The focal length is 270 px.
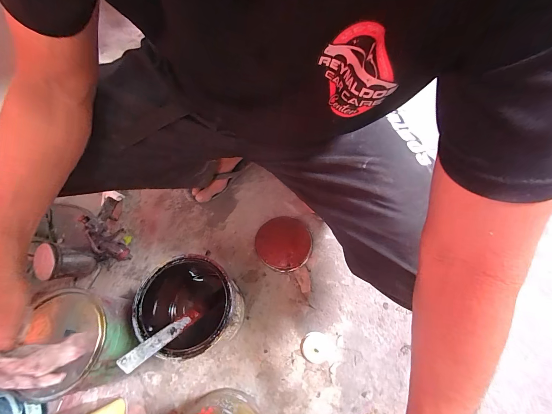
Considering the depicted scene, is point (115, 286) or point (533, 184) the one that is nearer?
point (533, 184)

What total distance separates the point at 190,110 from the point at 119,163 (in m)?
0.15

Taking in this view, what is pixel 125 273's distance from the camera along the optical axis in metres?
0.66

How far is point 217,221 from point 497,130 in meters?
0.63

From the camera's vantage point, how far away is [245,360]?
1.893 feet

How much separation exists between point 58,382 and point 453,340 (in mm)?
515

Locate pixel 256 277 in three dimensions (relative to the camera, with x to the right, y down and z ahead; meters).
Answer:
(-0.049, 0.173, 0.655)

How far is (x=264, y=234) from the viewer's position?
0.68 m

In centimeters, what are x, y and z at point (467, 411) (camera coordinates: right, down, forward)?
(18.0, 19.3, 25.2)

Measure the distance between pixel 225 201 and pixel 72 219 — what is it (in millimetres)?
405

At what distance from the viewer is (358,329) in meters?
0.60

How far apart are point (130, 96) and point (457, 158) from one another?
0.41 metres

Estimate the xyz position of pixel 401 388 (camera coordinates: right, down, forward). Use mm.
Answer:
(252, 365, 536)

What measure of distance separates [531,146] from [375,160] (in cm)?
20.7

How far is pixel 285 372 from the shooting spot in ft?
1.85

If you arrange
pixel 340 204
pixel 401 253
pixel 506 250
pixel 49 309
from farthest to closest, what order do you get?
pixel 49 309
pixel 340 204
pixel 401 253
pixel 506 250

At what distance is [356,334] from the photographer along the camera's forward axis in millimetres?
594

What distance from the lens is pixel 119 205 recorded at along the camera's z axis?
721 millimetres

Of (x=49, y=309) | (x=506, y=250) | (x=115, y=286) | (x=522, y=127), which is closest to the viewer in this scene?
(x=522, y=127)

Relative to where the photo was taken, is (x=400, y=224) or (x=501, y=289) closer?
(x=501, y=289)

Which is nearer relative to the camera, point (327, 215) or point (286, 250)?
point (327, 215)

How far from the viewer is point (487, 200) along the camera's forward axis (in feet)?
0.58

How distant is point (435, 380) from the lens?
0.24 m
